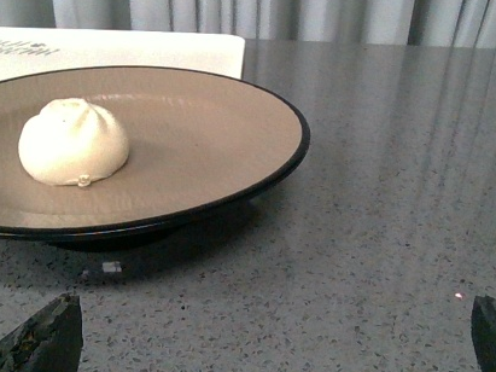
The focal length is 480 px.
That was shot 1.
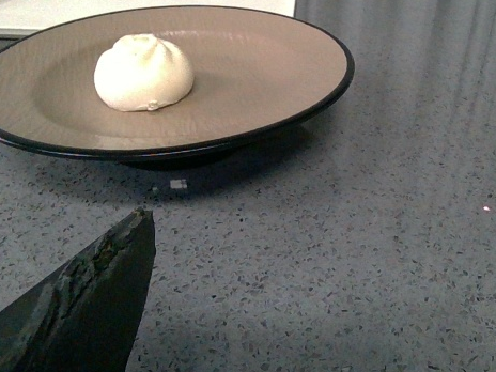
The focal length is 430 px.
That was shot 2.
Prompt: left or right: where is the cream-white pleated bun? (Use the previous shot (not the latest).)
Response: Left.

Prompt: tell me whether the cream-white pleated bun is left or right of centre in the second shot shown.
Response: Left.

